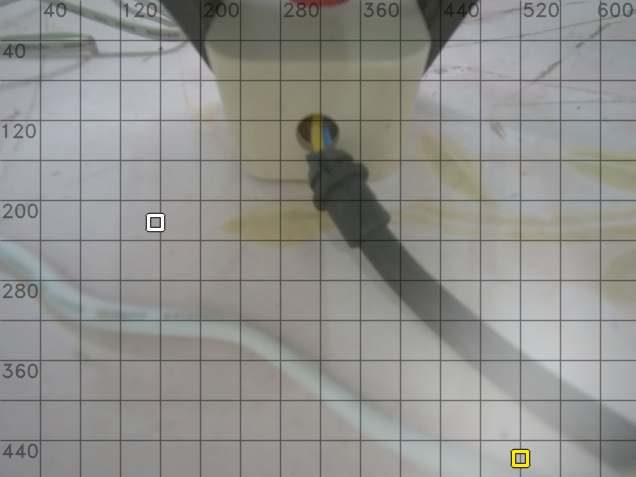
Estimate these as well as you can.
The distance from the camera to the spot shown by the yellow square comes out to 1.5 in.
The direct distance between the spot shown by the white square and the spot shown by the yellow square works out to 3.2 in.
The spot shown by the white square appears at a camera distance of 2.6 in.
